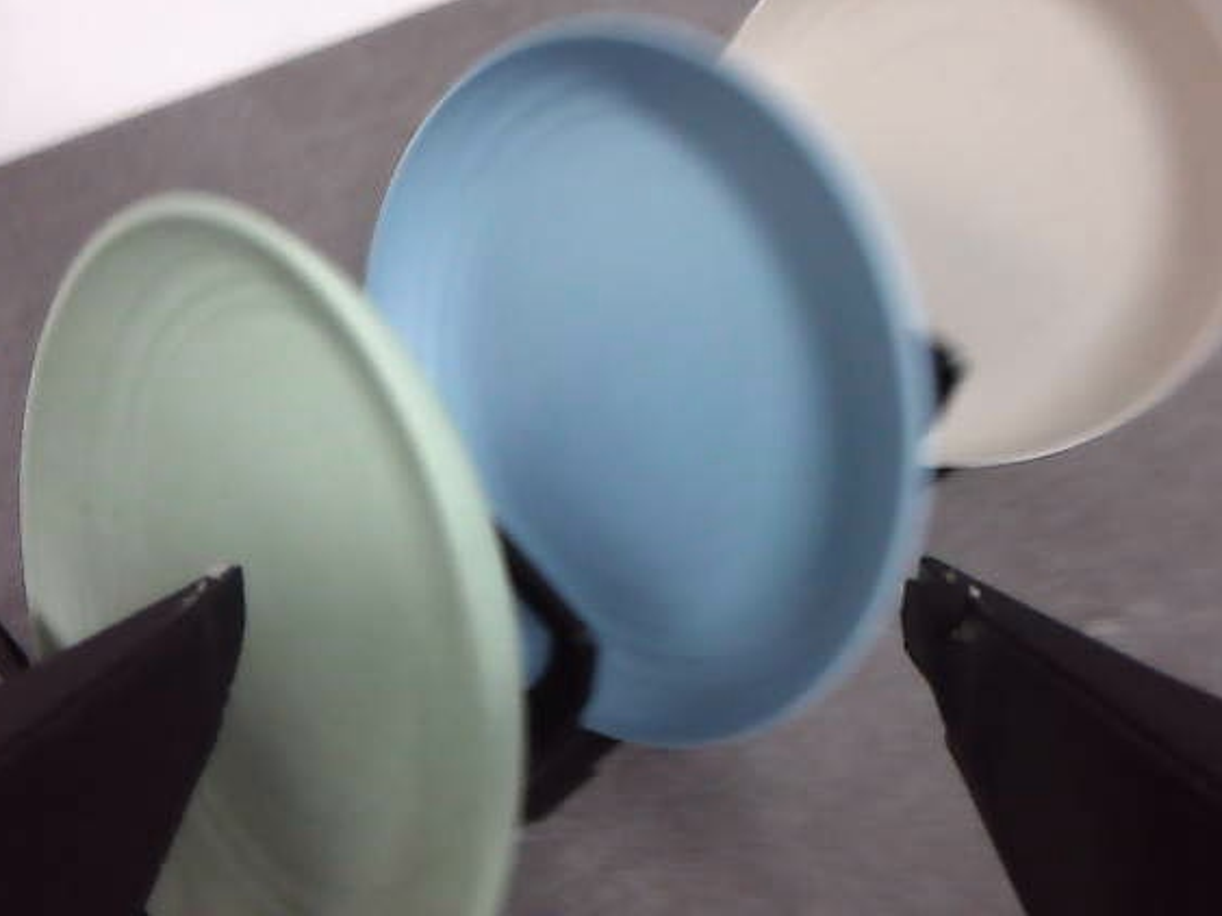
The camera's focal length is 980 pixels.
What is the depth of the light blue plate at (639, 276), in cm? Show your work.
Real size ~ 19.1 cm
Opposite edges: (518, 41), (834, 674)
Size in pixels = sqrt((834 - 518)**2 + (674 - 41)**2) = 707 px
Depth = focal length * real size / size in pixels = 980 * 19.1 / 707 = 26.5 cm
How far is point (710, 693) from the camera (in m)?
0.27
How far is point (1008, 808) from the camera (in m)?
0.11
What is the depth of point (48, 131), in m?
0.52
